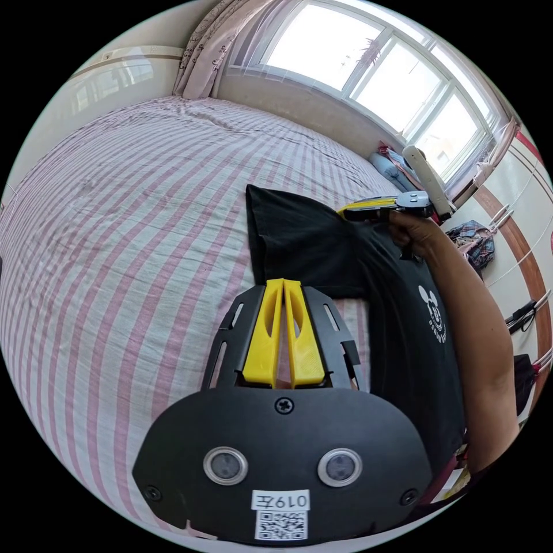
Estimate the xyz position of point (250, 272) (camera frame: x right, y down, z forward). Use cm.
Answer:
(-3.3, -1.0, 18.7)

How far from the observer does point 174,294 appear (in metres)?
0.138

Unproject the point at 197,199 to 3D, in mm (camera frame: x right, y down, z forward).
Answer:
(-123, -121, 208)

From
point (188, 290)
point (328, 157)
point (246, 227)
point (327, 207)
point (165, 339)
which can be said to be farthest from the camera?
point (328, 157)

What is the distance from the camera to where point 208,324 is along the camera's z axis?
14.0 centimetres

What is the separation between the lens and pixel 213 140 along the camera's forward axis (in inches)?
12.77

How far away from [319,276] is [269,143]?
50.4cm

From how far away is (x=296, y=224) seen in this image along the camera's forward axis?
10.15 inches

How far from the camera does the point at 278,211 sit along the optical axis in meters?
0.259

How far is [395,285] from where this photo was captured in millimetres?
271

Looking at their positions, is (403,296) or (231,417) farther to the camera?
(403,296)

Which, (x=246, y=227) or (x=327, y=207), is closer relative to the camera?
(x=246, y=227)

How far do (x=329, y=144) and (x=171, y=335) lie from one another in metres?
1.220

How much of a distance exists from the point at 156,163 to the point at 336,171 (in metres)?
0.561

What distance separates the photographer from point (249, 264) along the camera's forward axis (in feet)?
0.627

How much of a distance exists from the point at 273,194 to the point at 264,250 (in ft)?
0.448

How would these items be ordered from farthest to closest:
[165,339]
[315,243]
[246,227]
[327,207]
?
[327,207] → [315,243] → [246,227] → [165,339]

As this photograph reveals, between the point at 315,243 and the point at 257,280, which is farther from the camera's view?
the point at 315,243

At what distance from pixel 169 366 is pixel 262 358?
10.4cm

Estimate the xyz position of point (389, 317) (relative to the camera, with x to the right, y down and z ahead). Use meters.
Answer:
(0.170, 0.058, 0.215)

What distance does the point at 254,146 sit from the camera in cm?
37.9

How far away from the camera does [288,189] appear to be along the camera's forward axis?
0.309m

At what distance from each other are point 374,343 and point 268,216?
24.7cm
